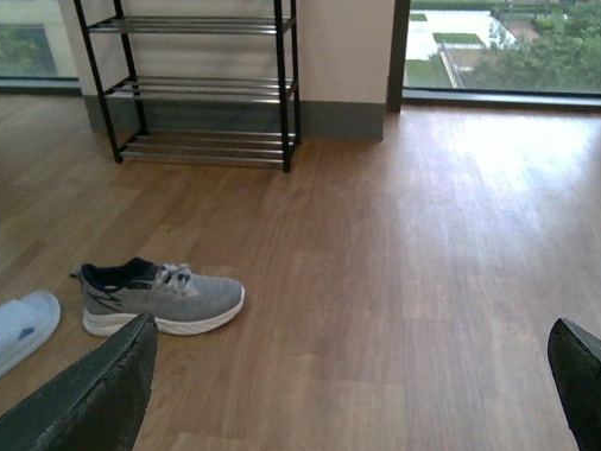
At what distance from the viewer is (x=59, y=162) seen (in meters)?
1.326

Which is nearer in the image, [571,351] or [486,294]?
[571,351]

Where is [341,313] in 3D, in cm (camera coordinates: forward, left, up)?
(81.2, -7.1, -15.2)

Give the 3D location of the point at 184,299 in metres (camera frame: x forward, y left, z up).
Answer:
(0.765, 0.185, -0.119)

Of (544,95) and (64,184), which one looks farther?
(544,95)

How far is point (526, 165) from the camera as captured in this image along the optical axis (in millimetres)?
1307

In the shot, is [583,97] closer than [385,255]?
No

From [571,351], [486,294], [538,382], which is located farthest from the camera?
[486,294]

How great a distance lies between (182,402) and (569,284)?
2.344 ft

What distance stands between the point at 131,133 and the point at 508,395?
1.290 m

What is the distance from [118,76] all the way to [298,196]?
686 millimetres

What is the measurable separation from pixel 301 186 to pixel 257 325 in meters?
0.501

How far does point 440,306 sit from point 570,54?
128.6 centimetres

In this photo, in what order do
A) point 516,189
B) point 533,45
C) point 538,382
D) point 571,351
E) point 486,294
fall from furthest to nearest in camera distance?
point 533,45 → point 516,189 → point 486,294 → point 538,382 → point 571,351

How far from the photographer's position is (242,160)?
1321mm

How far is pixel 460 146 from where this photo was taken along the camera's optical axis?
4.658 ft

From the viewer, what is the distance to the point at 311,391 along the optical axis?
680 mm

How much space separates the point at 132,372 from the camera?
0.087 m

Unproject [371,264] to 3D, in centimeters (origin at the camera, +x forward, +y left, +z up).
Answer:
(92.8, -13.9, -7.6)

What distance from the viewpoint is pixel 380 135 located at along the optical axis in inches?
55.63

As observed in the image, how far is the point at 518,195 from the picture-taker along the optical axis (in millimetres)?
1168

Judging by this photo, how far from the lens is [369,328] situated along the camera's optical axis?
0.784 meters

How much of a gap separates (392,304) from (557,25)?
52.08 inches
